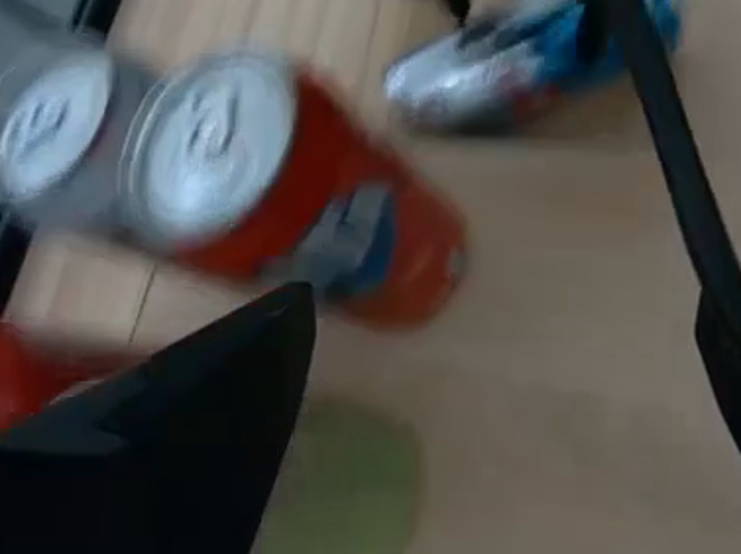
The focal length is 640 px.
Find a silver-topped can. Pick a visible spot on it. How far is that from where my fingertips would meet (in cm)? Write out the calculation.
Where the fingertips would meet: at (513, 317), depth ~ 11.0 cm
Silver-topped can: at (63, 103), depth ~ 19.2 cm
Ahead = object depth - fingertip depth = 19.2 - 11.0 = 8.2 cm
Right of the fingertips ~ -12.9 cm
Down from the fingertips ~ -5.0 cm
Distance = sqrt(ahead**2 + right**2 + down**2) = sqrt(8.2**2 + (-12.9)**2 + (-5.0)**2) = 16.1 cm
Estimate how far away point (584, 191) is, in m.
0.26
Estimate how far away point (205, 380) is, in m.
0.07
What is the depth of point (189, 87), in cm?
17.4
